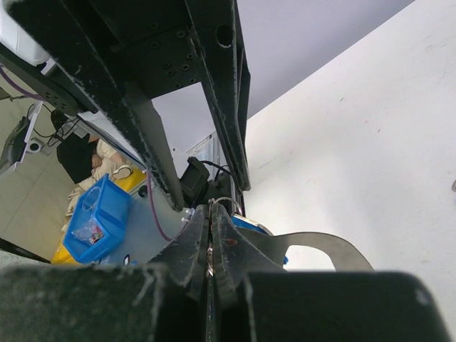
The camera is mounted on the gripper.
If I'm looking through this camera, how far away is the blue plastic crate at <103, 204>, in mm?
906 mm.
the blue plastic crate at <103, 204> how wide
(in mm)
247 mm.
